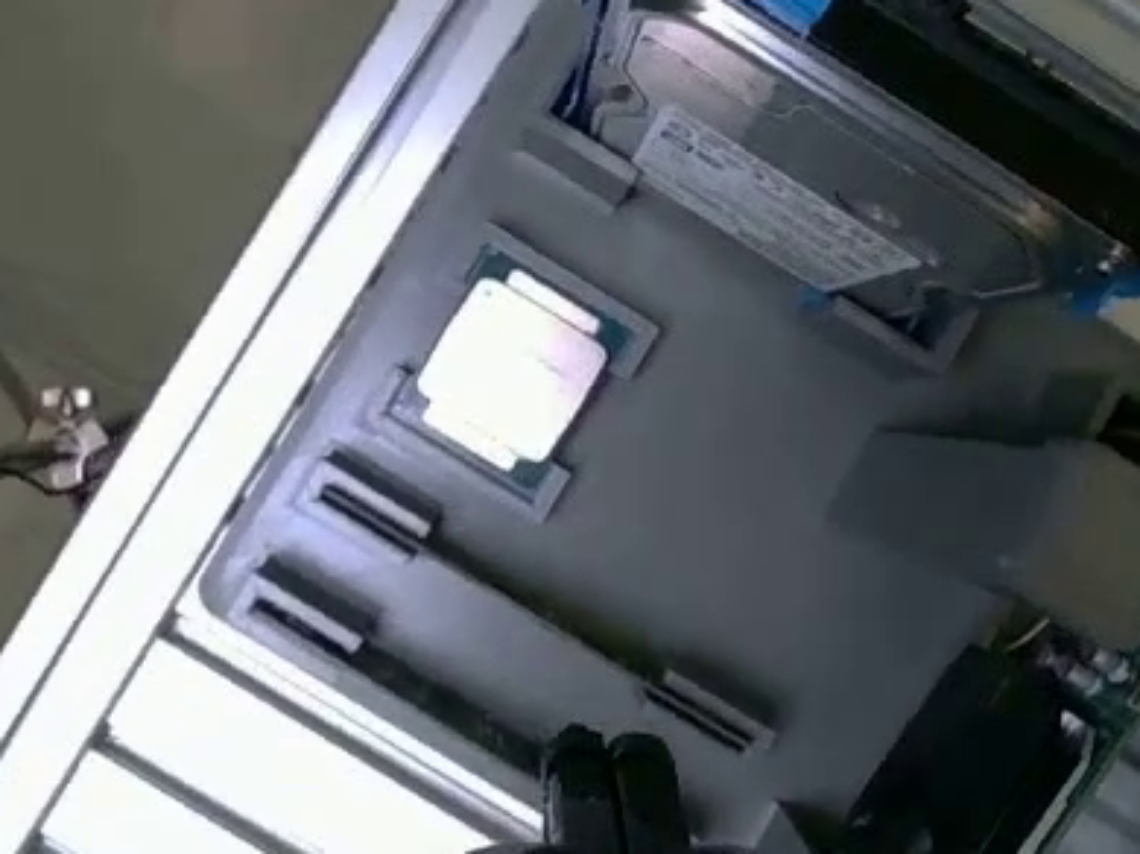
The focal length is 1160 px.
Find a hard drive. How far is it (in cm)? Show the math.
Location: (846, 176)
Edges: (610, 3), (1100, 276)
Apparent span = sqrt((1100 - 610)^2 + (276 - 3)^2) = 561 px
Actual span: about 9.8 cm
Depth = focal length * actual span / apparent span = 1160 * 9.8 / 561 = 20.3 cm
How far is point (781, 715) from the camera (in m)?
0.332
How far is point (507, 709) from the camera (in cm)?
33.1
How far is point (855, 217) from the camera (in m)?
0.231
